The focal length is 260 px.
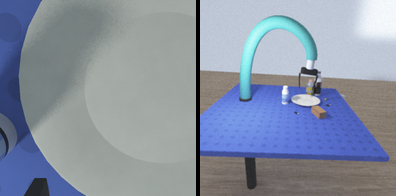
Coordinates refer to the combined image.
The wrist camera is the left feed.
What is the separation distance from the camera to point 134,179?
0.228 meters

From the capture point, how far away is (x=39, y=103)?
0.697 ft

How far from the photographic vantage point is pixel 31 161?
0.255 m

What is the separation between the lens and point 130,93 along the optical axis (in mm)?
207

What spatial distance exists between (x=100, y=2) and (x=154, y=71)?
2.49 inches

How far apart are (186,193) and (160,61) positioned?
117 millimetres

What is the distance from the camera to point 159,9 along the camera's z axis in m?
0.181

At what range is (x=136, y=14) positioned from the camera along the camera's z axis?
18.5 cm

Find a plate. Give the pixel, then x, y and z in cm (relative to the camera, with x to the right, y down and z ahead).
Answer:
[163,94], at (5.2, -0.3, 20.2)

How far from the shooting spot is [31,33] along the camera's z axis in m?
0.190

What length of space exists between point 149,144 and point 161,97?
0.045 m

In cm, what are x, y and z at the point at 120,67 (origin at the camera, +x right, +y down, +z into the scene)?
(1.8, -2.4, 20.2)

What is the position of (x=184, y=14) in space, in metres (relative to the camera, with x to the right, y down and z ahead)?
(0.061, -0.059, 0.179)

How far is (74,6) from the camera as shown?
0.183 m
